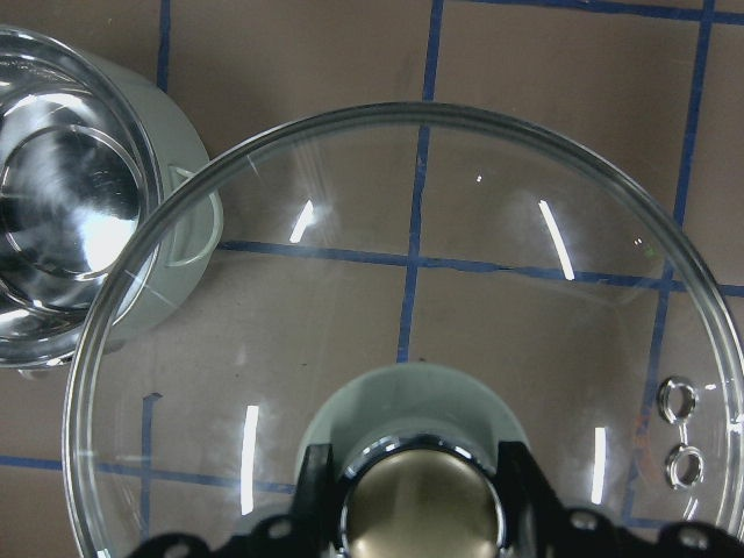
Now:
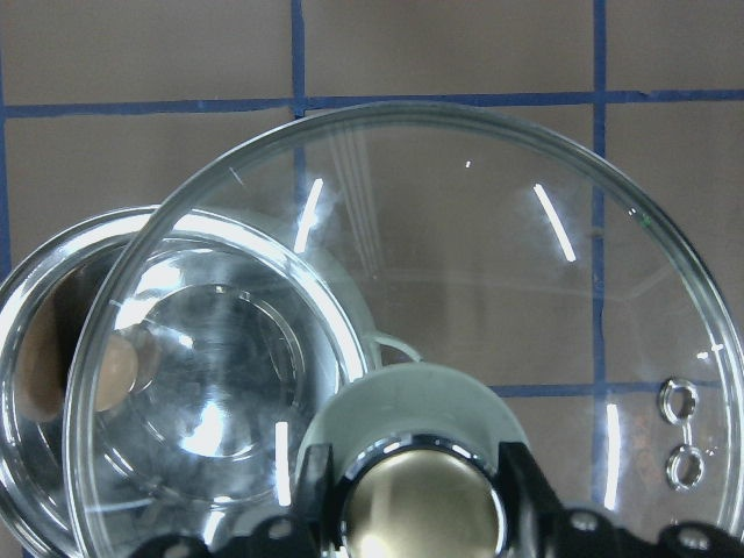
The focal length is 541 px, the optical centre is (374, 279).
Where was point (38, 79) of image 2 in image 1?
out of view
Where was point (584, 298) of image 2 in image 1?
[406, 178]
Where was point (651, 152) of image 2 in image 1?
[480, 50]
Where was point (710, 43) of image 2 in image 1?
out of view
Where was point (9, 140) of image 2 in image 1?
out of view
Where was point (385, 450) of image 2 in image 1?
moved
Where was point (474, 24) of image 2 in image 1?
out of view
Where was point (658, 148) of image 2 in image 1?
[487, 46]
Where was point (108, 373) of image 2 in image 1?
out of view
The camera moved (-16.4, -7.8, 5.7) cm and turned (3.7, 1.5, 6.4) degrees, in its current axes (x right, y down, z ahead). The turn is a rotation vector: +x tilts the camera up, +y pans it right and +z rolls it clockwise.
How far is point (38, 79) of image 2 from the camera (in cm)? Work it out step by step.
In image 1: out of view, so can't triangulate
Depth by eye: about 43.3 cm
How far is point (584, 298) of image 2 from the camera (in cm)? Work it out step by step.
In image 1: (406, 178)
Lens distortion: small
Corrected for the turn = (406, 178) rotated by (-3.7, -1.5, -6.4) degrees = (382, 212)
Disparity in x = 382 - 584 = -202 px
Pixels from centre = 382 - 374 = 8 px
Depth = (focal length * move right - pixels from centre * move ahead) / disparity = (541 * (-16.4) - 8 * 5.7) / (-202) = (-8872.4 - 45.6) / (-202) = -8918 / (-202) = 44.1 cm
